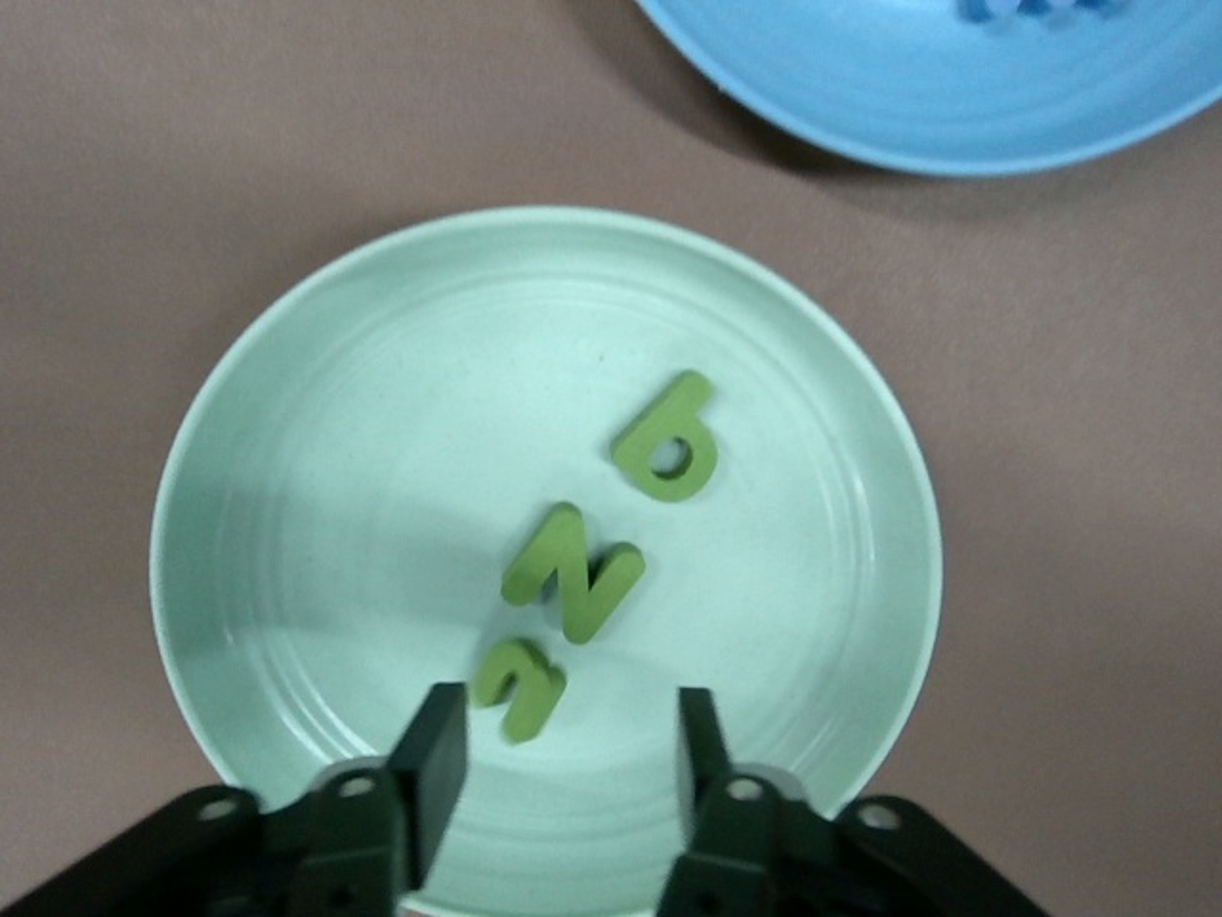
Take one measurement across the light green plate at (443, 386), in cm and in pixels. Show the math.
Actual size ≈ 19.1 cm
Edges: (232, 350), (871, 772)
Size in the image = √((871 - 232)² + (772 - 350)²) = 766 px
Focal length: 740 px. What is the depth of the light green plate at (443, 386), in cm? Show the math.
Depth = focal length × actual size / size in the image = 740 × 19.1 / 766 = 18.5 cm
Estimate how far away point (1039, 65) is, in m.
0.177
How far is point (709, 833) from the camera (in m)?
0.102
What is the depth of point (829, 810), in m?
0.200
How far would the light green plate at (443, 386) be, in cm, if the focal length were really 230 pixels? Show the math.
Depth = focal length × actual size / size in the image = 230 × 19.1 / 766 = 5.7 cm
